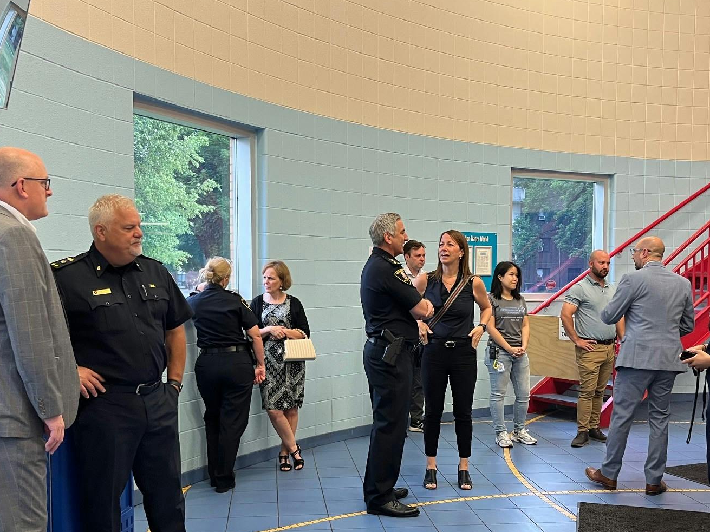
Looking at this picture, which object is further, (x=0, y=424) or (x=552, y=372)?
(x=552, y=372)

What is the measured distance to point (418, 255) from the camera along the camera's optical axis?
223 inches

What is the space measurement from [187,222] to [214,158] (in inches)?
24.5

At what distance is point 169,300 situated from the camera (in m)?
3.71

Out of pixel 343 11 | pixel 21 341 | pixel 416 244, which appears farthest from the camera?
pixel 343 11

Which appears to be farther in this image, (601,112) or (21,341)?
(601,112)

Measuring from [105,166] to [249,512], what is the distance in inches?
96.1

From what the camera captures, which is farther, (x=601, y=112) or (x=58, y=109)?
(x=601, y=112)

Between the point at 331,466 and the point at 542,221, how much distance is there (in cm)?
432

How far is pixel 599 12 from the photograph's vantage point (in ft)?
29.9

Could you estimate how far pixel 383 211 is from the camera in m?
7.56

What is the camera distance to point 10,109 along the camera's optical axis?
13.7 ft

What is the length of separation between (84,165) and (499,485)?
11.9 ft

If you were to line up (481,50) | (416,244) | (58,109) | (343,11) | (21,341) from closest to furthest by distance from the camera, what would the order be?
(21,341)
(58,109)
(416,244)
(343,11)
(481,50)

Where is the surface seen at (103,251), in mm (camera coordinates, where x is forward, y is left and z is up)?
(3497, 1142, 62)

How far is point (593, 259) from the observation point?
22.9 feet

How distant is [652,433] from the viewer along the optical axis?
5.42 metres

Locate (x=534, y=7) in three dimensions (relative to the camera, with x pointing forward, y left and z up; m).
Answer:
(8.75, -2.00, 2.87)

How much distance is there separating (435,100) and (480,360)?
2.78m

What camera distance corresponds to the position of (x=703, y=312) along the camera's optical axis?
772 centimetres

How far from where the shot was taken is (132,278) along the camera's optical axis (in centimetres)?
356

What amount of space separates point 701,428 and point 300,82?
528cm

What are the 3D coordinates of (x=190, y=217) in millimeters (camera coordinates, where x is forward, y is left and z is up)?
(6084, 1296, 375)
